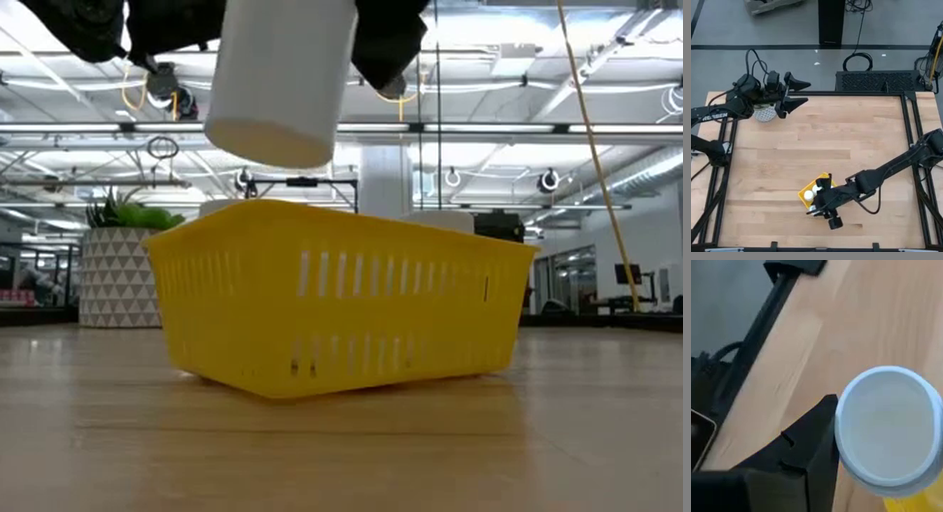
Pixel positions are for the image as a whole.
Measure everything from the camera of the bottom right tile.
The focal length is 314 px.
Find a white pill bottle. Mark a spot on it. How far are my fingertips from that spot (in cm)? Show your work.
Where the fingertips would meet: pixel (891, 409), depth ≈ 10.9 cm
White pill bottle: pixel (891, 432), depth ≈ 9.0 cm
Forward = object depth - fingertip depth = 9.0 - 10.9 = -1.9 cm
Right of the fingertips ≈ -0.2 cm
Down from the fingertips ≈ 0.3 cm
Total distance = √(forward² + right² + down²) = √((-1.9)² + (-0.2)² + 0.3²) = 1.9 cm
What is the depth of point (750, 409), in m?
0.24
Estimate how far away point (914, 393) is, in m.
0.09
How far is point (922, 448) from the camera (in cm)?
8.8
